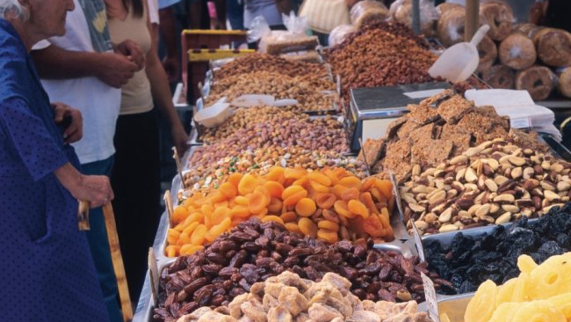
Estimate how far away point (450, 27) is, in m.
5.211
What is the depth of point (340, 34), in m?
5.340
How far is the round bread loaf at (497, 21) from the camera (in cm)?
481.2
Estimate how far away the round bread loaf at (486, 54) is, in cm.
468.8
